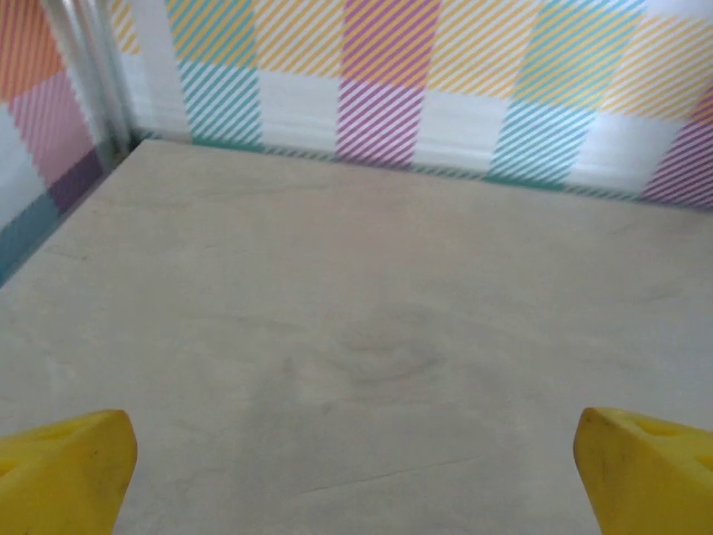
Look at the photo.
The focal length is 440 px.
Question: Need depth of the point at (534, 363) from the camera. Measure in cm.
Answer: Roughly 30.7 centimeters from the viewpoint.

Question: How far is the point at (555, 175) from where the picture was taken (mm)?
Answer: Depth: 487 millimeters.

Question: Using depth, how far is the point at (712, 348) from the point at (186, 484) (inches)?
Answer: Roughly 14.9 inches.

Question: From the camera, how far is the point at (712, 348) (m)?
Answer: The depth is 0.328 meters.

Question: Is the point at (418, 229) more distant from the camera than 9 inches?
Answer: yes

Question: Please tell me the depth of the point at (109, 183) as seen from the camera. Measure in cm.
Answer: Roughly 42.3 centimeters from the viewpoint.

